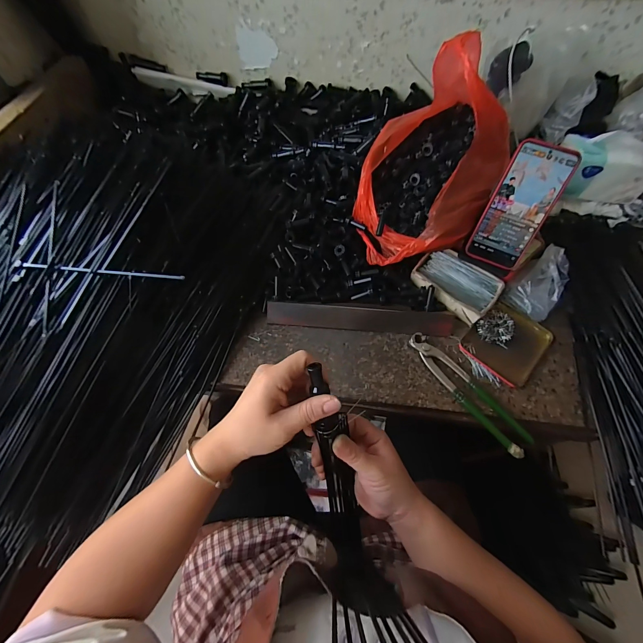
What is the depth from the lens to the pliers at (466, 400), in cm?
41.7
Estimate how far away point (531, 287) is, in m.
0.451
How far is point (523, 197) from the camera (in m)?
0.424
